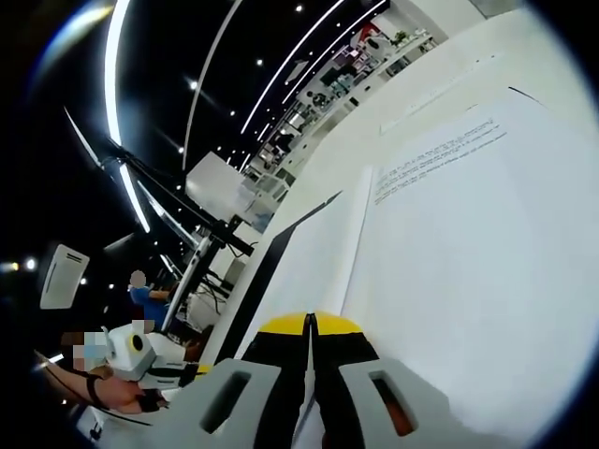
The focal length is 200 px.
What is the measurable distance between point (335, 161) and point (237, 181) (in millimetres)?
4451

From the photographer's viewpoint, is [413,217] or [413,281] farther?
[413,217]

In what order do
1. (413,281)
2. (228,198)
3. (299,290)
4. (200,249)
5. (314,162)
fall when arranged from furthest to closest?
(228,198) → (314,162) → (200,249) → (299,290) → (413,281)

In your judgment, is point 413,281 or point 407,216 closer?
point 413,281

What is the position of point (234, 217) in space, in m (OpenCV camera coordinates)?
(-1.681, -0.267, 4.361)

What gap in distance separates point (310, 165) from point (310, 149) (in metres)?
1.896

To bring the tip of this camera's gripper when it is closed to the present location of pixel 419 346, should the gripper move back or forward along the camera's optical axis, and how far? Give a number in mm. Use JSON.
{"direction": "back", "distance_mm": 54}

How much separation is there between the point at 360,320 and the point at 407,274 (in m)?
0.042

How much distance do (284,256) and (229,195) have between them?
14.303 feet

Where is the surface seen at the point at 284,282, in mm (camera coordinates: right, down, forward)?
(-32, 73, 265)

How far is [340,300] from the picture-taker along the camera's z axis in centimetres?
14.6

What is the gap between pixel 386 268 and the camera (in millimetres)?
127

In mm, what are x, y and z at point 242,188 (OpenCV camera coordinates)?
(-1274, -803, 3725)

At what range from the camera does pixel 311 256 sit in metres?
0.242

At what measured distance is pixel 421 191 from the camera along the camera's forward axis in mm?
139

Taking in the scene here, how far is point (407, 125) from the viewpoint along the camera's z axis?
252 millimetres

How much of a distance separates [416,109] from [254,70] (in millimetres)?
4842

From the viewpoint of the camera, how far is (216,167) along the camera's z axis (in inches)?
172.58

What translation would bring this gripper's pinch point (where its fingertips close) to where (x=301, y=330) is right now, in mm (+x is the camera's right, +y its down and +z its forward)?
(-7, -13, -39)

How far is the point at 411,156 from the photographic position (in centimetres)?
17.9

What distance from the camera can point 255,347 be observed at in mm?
71

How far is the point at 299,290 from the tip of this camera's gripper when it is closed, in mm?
87

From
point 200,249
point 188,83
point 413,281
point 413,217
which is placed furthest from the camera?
point 188,83

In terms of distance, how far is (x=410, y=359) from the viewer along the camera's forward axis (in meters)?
0.071

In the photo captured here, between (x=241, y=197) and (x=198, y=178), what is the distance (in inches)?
49.75

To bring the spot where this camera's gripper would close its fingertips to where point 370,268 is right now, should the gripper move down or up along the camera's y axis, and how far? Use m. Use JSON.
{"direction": "up", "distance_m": 0.032}
